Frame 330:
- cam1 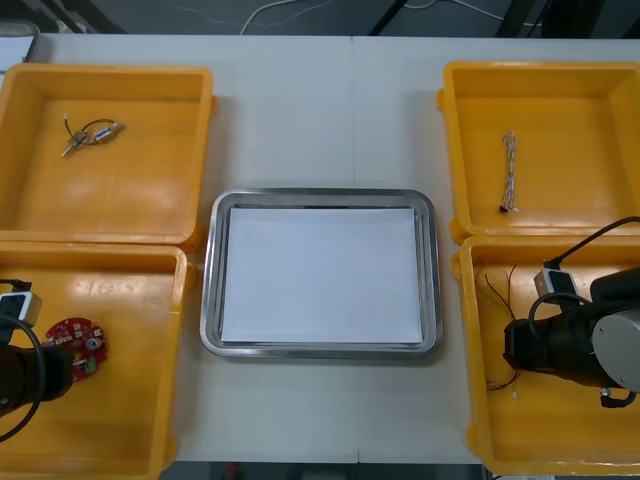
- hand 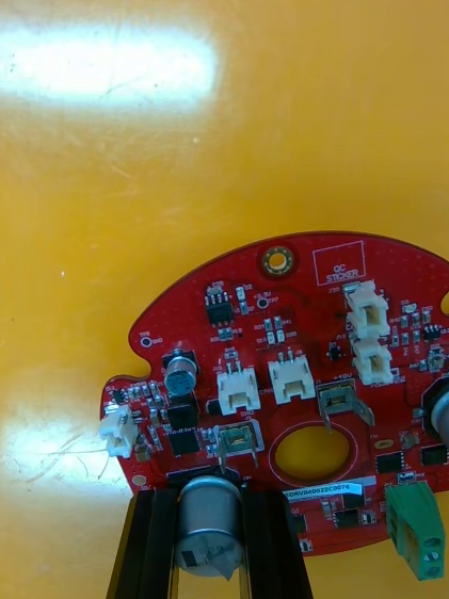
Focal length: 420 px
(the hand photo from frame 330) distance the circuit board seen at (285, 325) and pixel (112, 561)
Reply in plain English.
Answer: The distance separating the circuit board seen at (285, 325) and pixel (112, 561) is roughly 90 mm.
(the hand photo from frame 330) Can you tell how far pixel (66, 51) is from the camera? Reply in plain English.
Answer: Measured from the camera, pixel (66, 51) is 86 mm away.
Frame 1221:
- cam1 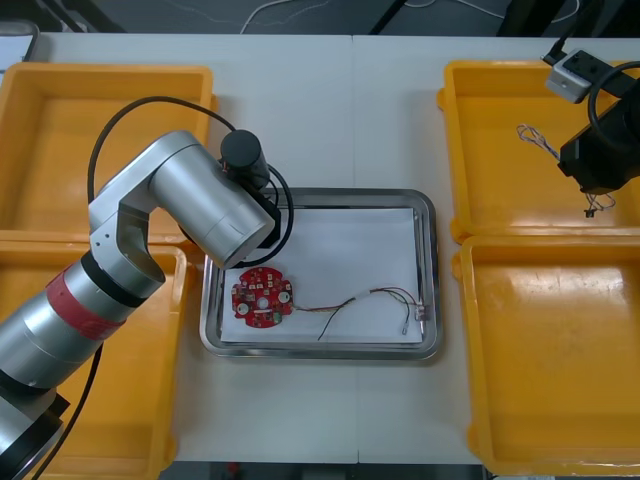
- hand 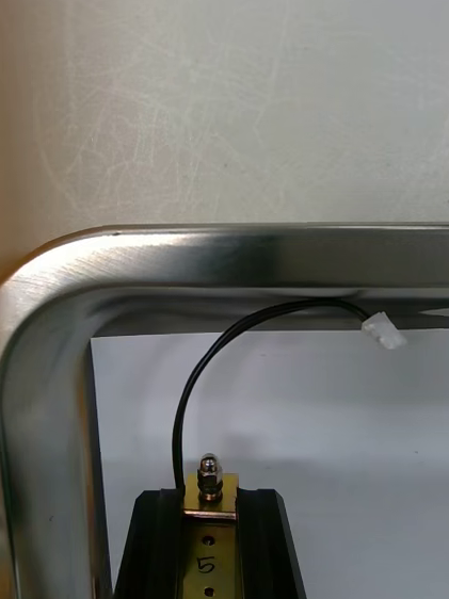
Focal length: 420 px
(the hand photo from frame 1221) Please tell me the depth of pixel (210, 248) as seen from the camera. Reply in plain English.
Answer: The picture puts pixel (210, 248) at a depth of 82 mm.
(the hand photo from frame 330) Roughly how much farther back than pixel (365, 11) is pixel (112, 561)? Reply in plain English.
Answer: Relative to pixel (365, 11), pixel (112, 561) is further back by 35 mm.
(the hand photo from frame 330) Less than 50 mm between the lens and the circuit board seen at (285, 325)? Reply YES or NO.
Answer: NO
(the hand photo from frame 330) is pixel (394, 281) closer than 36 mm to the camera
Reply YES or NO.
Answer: NO
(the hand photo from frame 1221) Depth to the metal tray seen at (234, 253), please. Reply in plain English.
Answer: The camera is separated from the metal tray seen at (234, 253) by 82 mm.
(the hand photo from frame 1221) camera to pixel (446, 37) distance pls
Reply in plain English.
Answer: Judging by eye, pixel (446, 37) is 106 mm from the camera.
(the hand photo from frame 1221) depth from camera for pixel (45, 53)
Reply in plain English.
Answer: In camera coordinates, pixel (45, 53) has a depth of 105 mm.
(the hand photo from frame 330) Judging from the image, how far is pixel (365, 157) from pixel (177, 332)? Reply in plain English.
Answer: The distance separating pixel (365, 157) and pixel (177, 332) is roughly 55 mm.
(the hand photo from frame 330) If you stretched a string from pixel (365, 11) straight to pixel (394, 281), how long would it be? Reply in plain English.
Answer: distance from pixel (365, 11) to pixel (394, 281) is roughly 54 mm
